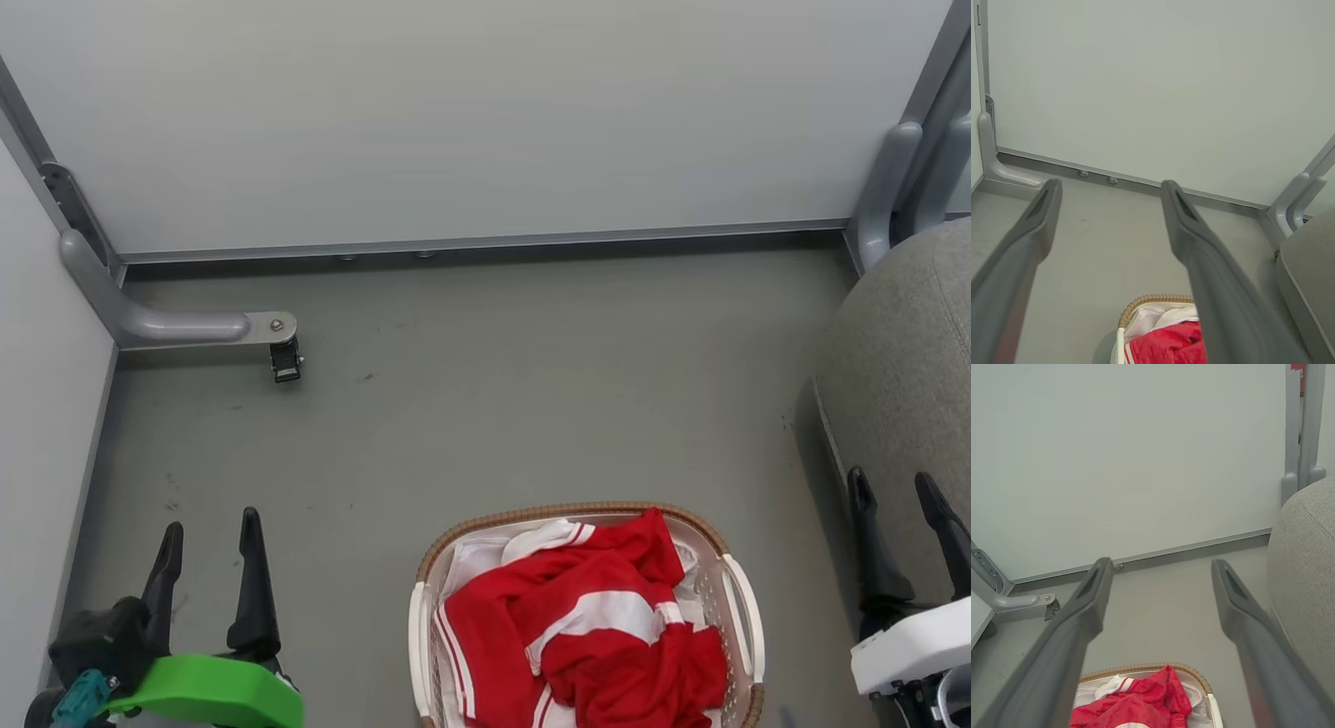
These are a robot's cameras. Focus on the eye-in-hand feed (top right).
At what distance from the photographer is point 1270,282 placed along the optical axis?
70.8 centimetres

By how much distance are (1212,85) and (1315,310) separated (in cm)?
51.4

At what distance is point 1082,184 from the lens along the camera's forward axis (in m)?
0.717

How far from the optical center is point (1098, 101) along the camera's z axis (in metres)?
0.577

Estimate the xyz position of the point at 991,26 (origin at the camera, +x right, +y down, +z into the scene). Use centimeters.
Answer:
(-32.6, -32.0, 43.5)

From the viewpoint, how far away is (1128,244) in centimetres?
62.2

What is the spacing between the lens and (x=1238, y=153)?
73.5cm

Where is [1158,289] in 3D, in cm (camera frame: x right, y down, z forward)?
(1.1, 23.8, 56.2)

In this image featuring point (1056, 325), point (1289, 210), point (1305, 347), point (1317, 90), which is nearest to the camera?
point (1056, 325)

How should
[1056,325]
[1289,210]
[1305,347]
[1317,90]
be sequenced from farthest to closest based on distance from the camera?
[1289,210], [1317,90], [1305,347], [1056,325]

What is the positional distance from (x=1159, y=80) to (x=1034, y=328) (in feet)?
1.851

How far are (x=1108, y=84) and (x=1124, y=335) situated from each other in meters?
0.495

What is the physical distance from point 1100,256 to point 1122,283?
3.07 inches

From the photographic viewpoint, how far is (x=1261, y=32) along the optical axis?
1.788 feet

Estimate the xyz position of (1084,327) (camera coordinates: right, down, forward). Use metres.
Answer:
(-0.124, 0.268, 0.442)

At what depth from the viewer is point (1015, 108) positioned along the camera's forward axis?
21.68 inches

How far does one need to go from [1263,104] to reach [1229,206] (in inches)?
14.64

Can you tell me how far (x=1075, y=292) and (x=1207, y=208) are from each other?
0.512 m

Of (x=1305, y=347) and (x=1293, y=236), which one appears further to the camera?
(x=1293, y=236)

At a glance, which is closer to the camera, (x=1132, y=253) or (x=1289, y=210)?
(x=1132, y=253)

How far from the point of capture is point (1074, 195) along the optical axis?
66.9 centimetres

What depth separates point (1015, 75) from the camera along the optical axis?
50.4cm
